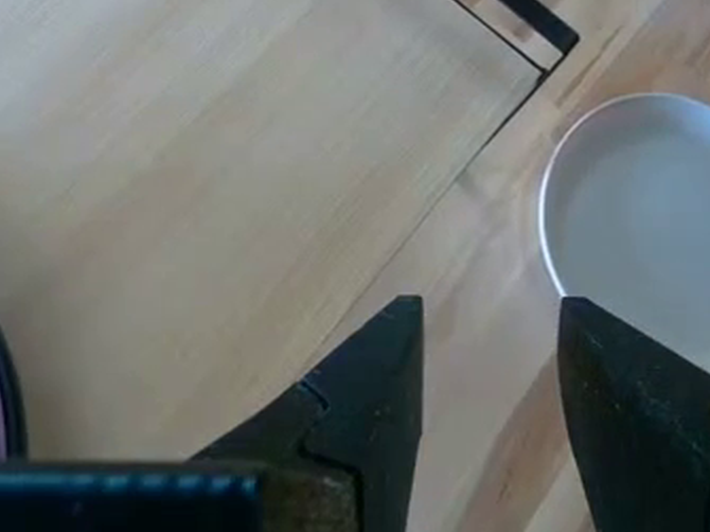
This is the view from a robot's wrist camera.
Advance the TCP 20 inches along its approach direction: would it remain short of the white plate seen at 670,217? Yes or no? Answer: No.
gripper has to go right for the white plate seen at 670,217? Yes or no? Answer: Yes.
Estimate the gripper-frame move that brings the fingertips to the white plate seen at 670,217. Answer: 5.8 inches right, then 4.3 inches down, then 13.4 inches forward.
